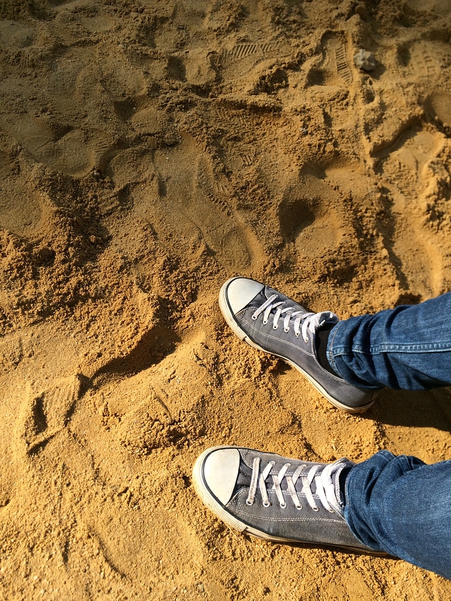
What is the length of the gray canvas sneaker at (x=275, y=495) at its widest or tallest, whichever is longer in metres? Roughly is fine. 0.27 m.
What's the gray canvas sneaker at (x=275, y=495)'s width in metres? Roughly is fine. 0.11 m.
Quick one: depth of the white rubber toe cap at (x=222, y=472) in metres? Roughly is fine. 0.76 m.
